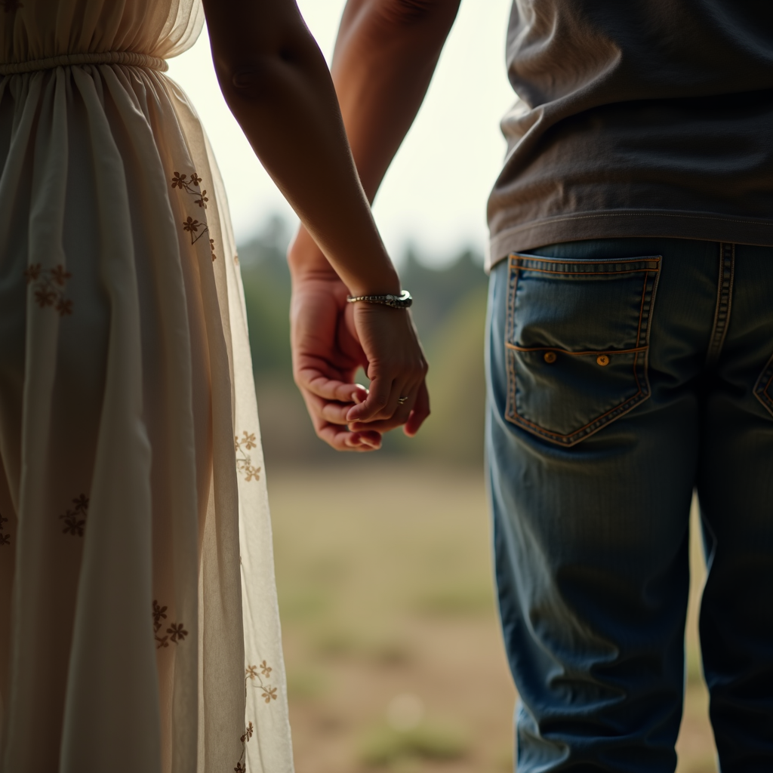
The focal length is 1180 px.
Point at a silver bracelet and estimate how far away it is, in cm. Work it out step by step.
Pixel: (385, 300)
Endpoints: (346, 298), (413, 300)
Size in pixels = sqrt((413 - 346)^2 + (300 - 298)^2) = 67 px
Physical size ≈ 6.2 cm
Distance = focal length * physical size / size in pixels = 1180 * 6.2 / 67 = 109.2 cm
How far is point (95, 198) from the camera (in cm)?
96.8
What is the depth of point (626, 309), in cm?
104.1
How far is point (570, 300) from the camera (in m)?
1.052
